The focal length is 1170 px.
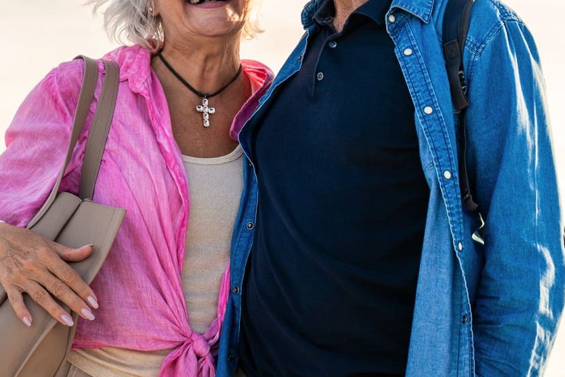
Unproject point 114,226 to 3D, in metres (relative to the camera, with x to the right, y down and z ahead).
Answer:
(-0.35, 0.08, 2.45)

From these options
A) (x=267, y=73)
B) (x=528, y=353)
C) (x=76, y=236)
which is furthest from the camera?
(x=267, y=73)

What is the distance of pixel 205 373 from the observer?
254cm

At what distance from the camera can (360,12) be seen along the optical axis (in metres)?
2.45

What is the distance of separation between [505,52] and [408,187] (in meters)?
0.31

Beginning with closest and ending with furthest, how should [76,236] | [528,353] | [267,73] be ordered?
[528,353], [76,236], [267,73]

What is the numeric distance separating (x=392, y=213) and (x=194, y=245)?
0.57m

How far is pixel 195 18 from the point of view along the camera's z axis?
2799 mm

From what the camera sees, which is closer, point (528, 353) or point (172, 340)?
point (528, 353)

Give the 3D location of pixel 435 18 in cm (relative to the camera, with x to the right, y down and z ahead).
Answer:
(30, -33, 232)

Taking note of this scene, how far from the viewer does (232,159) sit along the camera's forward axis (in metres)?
2.78

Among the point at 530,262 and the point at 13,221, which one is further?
the point at 13,221

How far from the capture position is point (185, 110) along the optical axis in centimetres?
282

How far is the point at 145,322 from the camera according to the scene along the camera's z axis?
2549 mm

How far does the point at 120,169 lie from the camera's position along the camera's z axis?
263 centimetres

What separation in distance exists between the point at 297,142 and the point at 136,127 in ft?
1.44

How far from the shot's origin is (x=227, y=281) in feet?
8.72

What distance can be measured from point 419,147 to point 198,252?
0.66m

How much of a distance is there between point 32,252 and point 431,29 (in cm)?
92

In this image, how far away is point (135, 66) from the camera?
2.77 m

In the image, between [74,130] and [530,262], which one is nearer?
[530,262]

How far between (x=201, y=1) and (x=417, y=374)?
3.62 feet

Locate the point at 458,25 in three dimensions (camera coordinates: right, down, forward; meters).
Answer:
(0.33, -0.31, 2.27)
